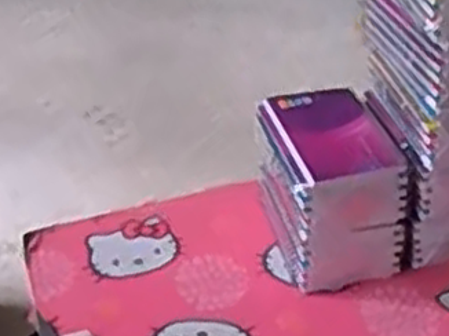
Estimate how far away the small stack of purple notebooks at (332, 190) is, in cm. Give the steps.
Opposite edges: (332, 88), (332, 290)
Physical size ≈ 17.7 cm
Size in the image = 290 - 88 = 202 px
Focal length ≈ 930 px
Depth = focal length · physical size / size in the image = 930 · 17.7 / 202 = 81.5 cm
